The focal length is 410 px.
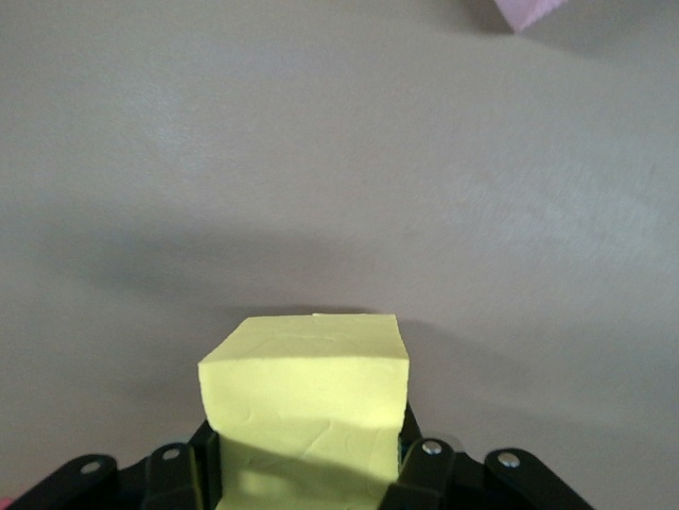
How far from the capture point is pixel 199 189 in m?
0.21

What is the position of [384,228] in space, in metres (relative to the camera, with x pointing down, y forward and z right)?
(-0.013, 0.199, 0.021)

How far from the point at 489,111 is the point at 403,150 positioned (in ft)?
0.14

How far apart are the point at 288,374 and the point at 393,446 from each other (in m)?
0.04

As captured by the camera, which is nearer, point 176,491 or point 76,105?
point 176,491

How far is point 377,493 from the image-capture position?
12.3cm

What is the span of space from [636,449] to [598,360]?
47 millimetres

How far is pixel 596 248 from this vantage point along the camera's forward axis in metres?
0.19

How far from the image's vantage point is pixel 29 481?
22.5 centimetres

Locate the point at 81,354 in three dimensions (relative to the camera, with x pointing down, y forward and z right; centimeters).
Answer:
(5.2, 21.8, -13.9)

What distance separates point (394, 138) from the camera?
0.20 meters

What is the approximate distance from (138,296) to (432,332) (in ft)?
0.50

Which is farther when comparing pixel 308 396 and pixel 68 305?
pixel 68 305

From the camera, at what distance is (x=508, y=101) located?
0.624 feet

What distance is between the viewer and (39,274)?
21.7 cm

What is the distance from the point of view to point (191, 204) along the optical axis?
0.679ft

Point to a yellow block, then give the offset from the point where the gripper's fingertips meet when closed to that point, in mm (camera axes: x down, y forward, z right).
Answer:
(309, 408), offset (-15, -43, 1)
